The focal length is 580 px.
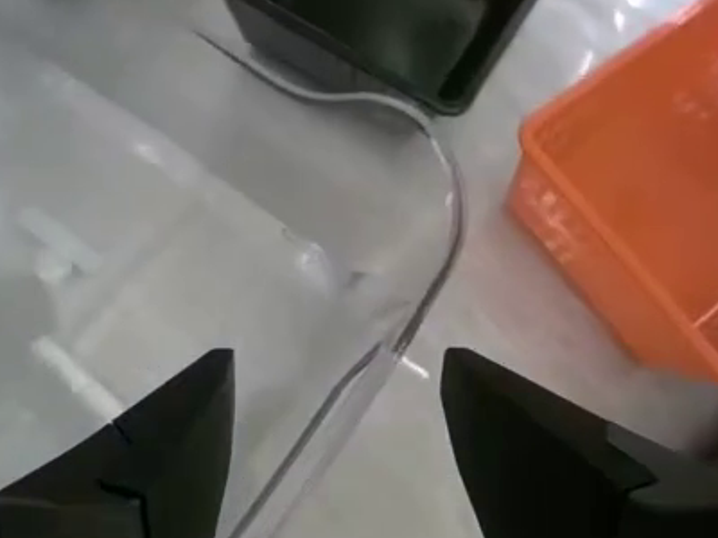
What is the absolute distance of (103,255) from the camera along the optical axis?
0.23m

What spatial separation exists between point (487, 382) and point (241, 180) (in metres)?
0.18

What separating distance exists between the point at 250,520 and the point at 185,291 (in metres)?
0.09

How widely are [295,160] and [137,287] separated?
8.4 cm

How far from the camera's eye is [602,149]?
265mm

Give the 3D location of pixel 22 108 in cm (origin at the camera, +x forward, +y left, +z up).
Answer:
(24.2, 14.6, 7.0)

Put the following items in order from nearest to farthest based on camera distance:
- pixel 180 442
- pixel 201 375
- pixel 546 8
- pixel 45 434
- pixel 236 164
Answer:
1. pixel 180 442
2. pixel 201 375
3. pixel 45 434
4. pixel 236 164
5. pixel 546 8

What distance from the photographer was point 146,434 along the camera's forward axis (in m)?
0.07

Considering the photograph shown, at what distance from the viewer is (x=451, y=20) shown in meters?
0.27

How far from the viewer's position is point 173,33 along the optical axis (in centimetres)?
25.8

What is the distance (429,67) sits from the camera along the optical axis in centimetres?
26.5

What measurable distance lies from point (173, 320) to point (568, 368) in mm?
157

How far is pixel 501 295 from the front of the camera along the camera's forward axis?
0.24m

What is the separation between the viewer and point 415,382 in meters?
0.23

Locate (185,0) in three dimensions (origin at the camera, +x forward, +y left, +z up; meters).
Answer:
(0.263, 0.079, 0.122)

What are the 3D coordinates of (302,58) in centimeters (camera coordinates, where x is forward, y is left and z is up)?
(23.4, 2.3, 8.3)

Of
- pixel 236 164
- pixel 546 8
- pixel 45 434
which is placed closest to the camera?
pixel 45 434

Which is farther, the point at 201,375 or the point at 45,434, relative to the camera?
the point at 45,434

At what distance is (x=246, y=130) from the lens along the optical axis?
0.25 meters

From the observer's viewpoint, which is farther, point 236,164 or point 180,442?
point 236,164

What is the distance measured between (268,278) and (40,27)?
0.511 feet

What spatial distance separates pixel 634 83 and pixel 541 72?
0.137 ft

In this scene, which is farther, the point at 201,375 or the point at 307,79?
the point at 307,79
